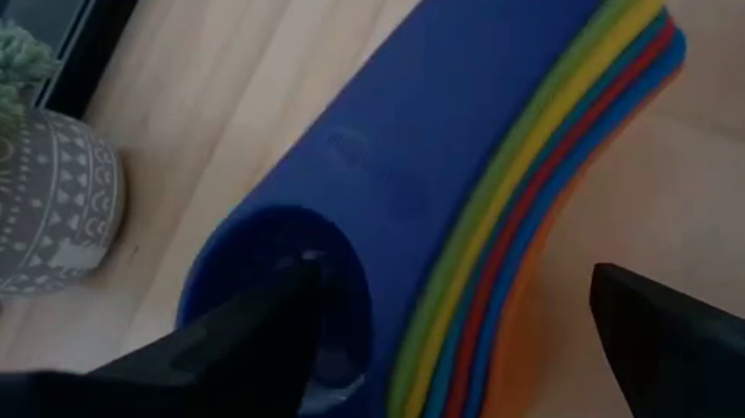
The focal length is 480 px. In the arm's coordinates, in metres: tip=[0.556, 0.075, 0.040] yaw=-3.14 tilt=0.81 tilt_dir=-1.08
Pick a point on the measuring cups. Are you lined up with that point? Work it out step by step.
Measuring cups: pixel (436, 216)
Spot straight below the gripper: (468, 290)
Error right in the image ≈ 0.007 m (measured parallel to the ground, though from here the point appears left of the landing spot)
Error up in the image ≈ 0.007 m
Image right, in the arm's axes = (cos(yaw), sin(yaw)) = (cos(-3.14), sin(-3.14)) = (-1.000, -0.002)
Image up, in the arm's axes = (-sin(yaw), cos(yaw)) = (0.002, -1.000)
Move = error right × image right + error up × image up = 0.007 × (-1.000, -0.002) + 0.007 × (0.002, -1.000) = (-0.007, -0.007) m
Target = tip + move = (0.556, 0.075) + (-0.007, -0.007) = (0.549, 0.068) m
Distance to move = √((-0.007)² + (-0.007)²) = 0.010 m
Lined up (within 0.02 m)? 0.010 < 0.02, so yes
